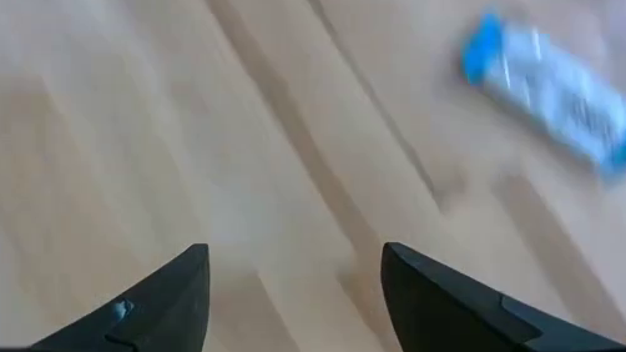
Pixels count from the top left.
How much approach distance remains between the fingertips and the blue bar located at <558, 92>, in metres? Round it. 0.09 metres
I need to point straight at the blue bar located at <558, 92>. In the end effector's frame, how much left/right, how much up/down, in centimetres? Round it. 12 centimetres to the right and 4 centimetres up
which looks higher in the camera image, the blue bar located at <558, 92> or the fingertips the blue bar located at <558, 92>
